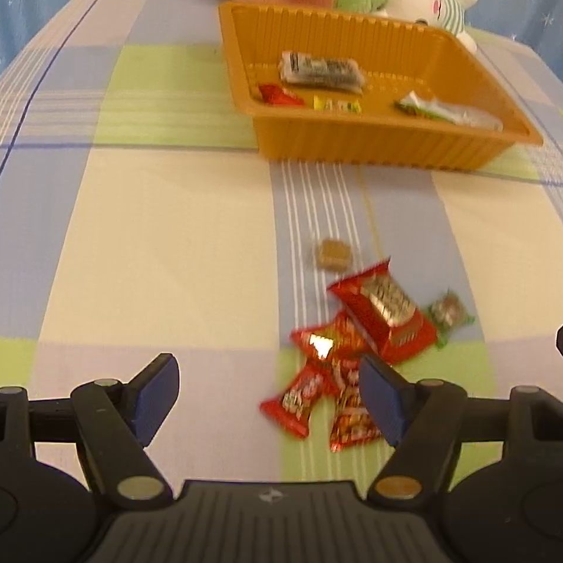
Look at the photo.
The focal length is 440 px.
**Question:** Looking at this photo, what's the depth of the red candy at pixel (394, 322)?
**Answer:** Estimated at 24.8 cm.

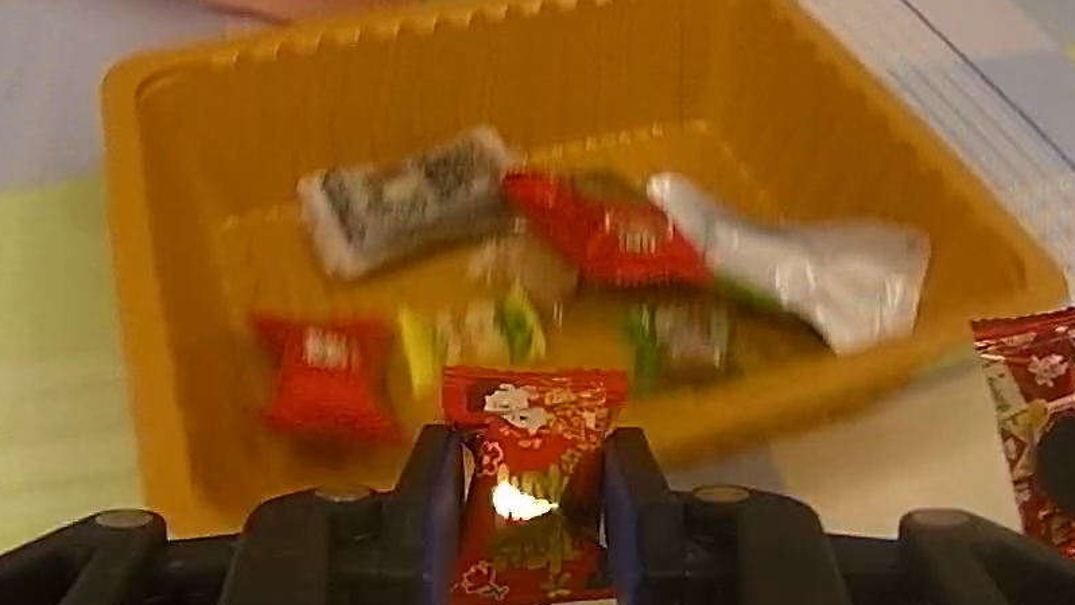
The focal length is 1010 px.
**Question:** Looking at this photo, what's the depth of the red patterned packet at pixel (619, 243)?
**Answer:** Estimated at 33.4 cm.

